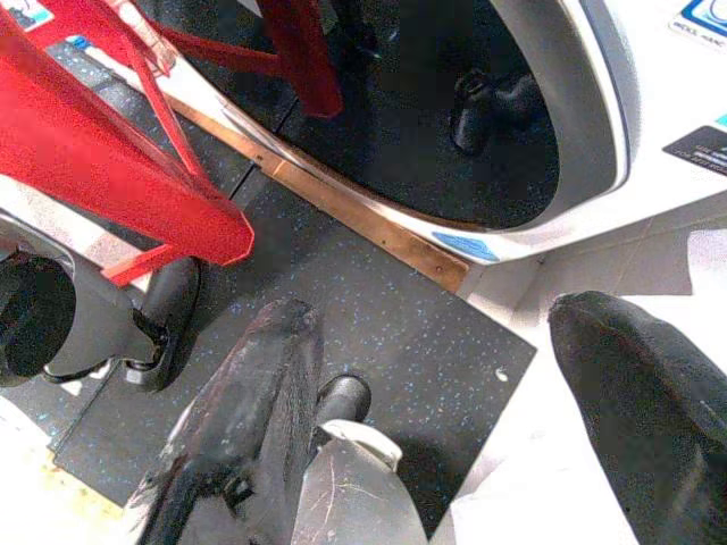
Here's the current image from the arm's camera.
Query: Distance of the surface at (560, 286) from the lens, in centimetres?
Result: Maybe 72 centimetres.
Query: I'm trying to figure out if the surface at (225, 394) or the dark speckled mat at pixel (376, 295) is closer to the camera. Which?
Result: The surface at (225, 394), I think.
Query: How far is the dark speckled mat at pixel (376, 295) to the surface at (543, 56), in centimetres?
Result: It comes to 47 centimetres.
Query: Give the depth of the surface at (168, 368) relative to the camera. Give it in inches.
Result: Depth: 25 inches.
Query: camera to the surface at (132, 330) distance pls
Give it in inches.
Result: That's 20 inches.
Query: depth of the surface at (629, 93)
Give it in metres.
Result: About 0.22 metres.
